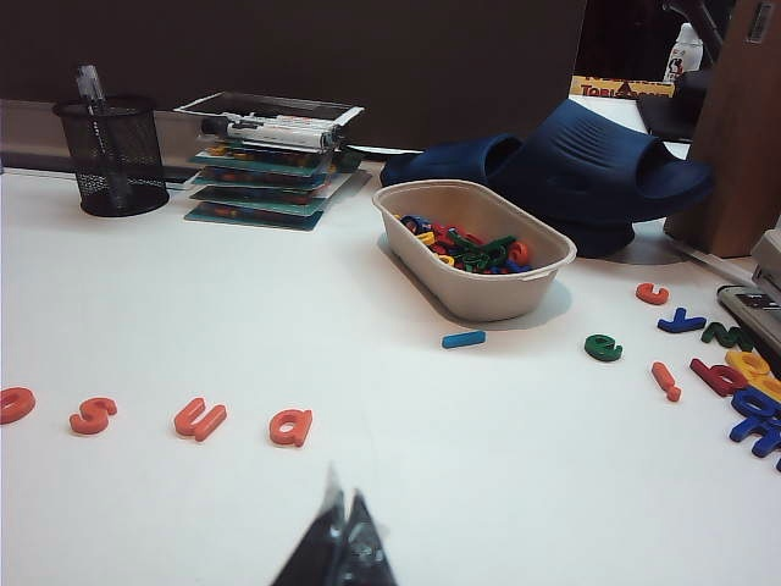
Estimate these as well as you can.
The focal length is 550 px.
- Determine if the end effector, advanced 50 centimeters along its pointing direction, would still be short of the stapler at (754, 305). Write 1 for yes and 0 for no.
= 0
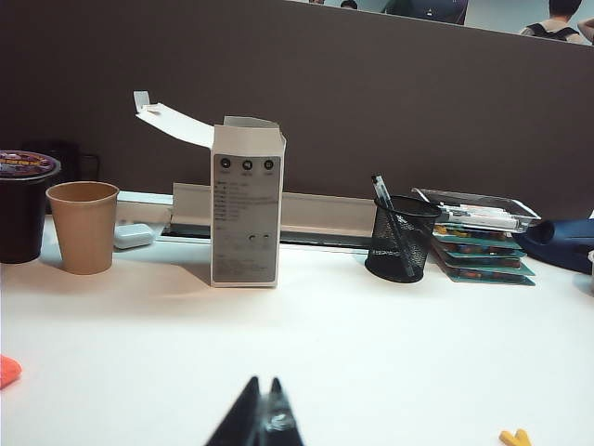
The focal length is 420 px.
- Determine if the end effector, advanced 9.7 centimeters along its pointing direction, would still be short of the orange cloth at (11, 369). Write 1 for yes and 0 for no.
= 1
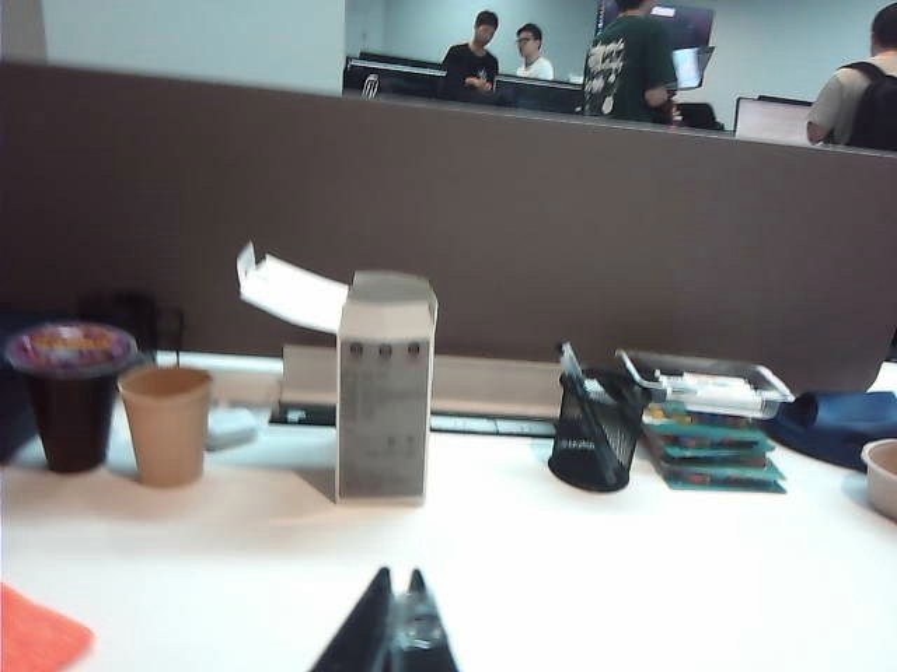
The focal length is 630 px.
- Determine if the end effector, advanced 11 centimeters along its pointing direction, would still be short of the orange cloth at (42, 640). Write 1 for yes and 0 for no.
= 1
